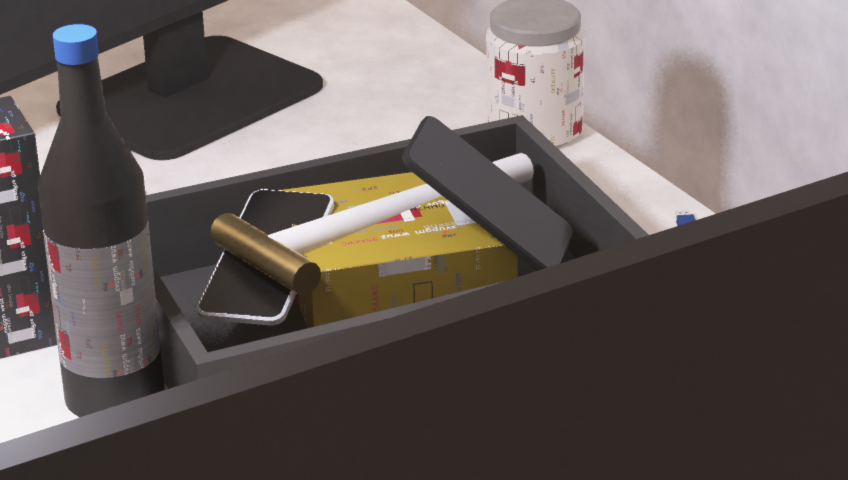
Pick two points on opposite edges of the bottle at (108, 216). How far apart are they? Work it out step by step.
True span ~ 7.4 cm
Opposite edges: (43, 224), (146, 212)
Span in pixels = sqrt((146 - 43)**2 + (224 - 212)**2) = 104 px
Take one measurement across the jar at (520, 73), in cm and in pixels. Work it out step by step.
True span ~ 8.8 cm
Opposite edges: (486, 73), (583, 73)
Span in pixels = 583 - 486 = 97 px
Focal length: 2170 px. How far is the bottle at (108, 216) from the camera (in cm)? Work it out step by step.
Depth = focal length * true span / span in pixels = 2170 * 7.4 / 104 = 154.4 cm
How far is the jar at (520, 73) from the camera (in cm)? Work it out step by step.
Depth = focal length * true span / span in pixels = 2170 * 8.8 / 97 = 196.9 cm
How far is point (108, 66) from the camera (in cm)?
216.8
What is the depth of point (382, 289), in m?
1.69
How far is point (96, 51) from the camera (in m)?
1.51
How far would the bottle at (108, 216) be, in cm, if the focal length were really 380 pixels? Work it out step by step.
Depth = focal length * true span / span in pixels = 380 * 7.4 / 104 = 27.0 cm
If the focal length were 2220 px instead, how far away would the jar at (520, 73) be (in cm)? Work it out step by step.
Depth = focal length * true span / span in pixels = 2220 * 8.8 / 97 = 201.4 cm
